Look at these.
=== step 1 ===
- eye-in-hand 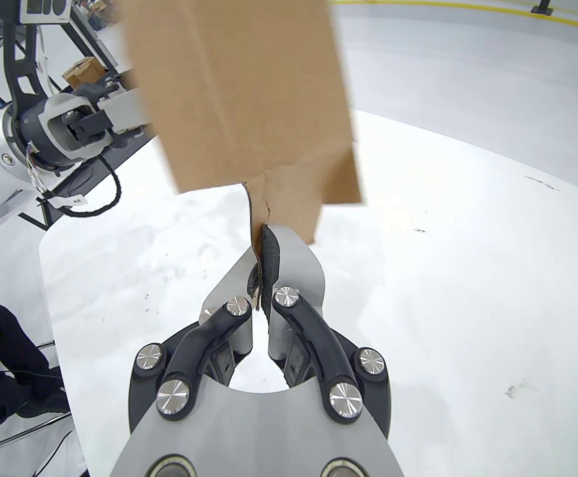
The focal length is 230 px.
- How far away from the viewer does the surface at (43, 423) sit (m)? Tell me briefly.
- Close to 0.678 m.
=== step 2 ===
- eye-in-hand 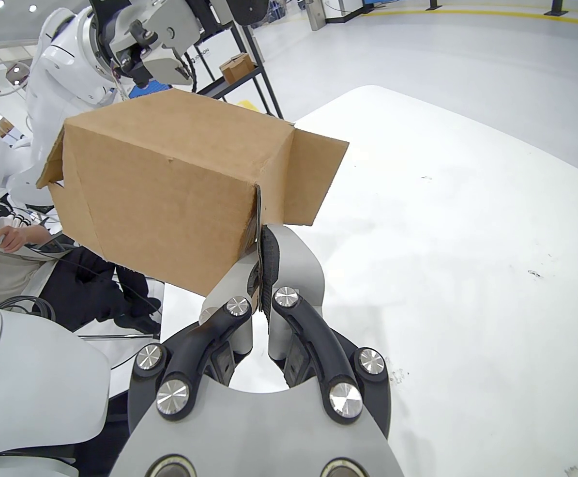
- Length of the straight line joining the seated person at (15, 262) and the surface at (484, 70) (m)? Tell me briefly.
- About 2.862 m.
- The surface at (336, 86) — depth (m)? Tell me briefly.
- Close to 2.131 m.
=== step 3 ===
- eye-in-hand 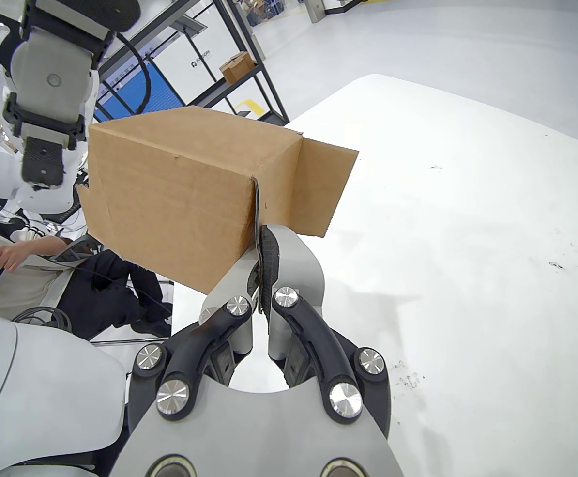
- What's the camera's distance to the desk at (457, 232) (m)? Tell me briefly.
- It's 0.259 m away.
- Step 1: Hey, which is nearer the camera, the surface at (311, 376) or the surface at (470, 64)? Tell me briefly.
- The surface at (311, 376) is in front.
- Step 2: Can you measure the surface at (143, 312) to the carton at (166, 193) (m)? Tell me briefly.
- Roughly 1.063 m in a straight line.
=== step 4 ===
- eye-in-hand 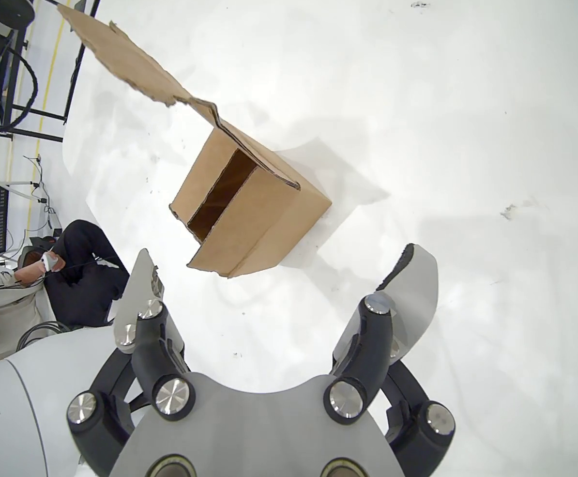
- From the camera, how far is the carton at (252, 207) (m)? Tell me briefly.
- About 0.142 m from the camera.
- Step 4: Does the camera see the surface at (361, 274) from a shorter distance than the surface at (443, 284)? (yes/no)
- No.
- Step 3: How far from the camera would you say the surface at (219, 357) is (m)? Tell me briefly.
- I'd say 0.072 m.
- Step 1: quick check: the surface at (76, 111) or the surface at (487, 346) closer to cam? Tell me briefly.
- Pretty sure it's the surface at (76, 111).
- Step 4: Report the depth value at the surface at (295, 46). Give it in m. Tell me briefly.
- It's about 0.205 m away.
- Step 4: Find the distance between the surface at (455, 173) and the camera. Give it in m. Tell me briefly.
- Roughly 0.160 m from the viewpoint.
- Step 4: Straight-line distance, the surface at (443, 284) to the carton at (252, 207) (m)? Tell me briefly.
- It comes to 0.146 m.
